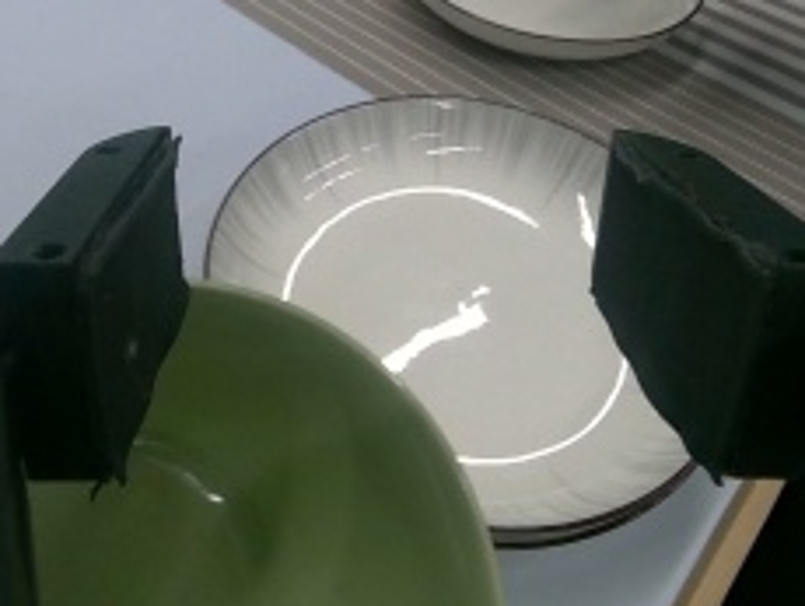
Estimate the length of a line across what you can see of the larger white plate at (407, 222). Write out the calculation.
True span ≈ 18.1 cm
Edges: (308, 122), (685, 468)
Span in pixels = √((685 - 308)² + (468 - 122)²) = 512 px
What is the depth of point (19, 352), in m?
0.075
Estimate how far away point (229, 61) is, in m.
0.400
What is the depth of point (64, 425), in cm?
7.7
